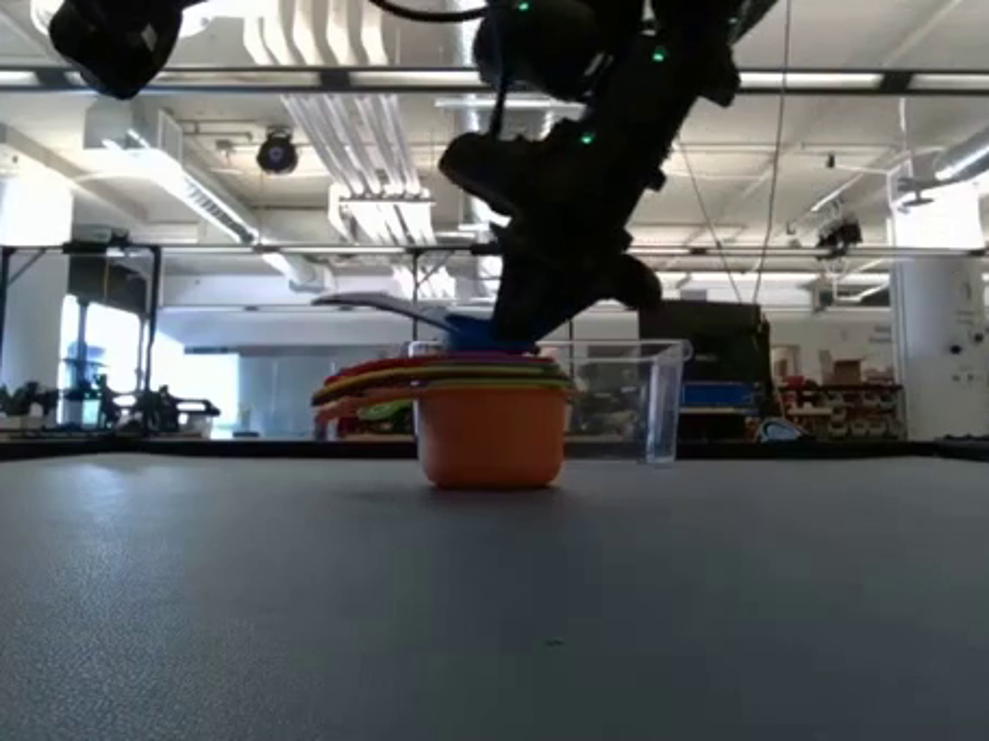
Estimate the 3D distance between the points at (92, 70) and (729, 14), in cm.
34.3
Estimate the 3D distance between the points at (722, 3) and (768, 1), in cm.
4.6
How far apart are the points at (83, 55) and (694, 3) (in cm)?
32.4
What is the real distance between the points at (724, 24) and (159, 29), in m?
0.317
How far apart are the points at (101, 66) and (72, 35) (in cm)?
1.5
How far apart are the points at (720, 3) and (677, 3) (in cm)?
3.2
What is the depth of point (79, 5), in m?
0.303
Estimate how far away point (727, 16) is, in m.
0.419
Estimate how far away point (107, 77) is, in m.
0.331
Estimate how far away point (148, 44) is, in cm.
35.2
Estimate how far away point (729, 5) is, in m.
0.408
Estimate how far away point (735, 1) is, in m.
0.405
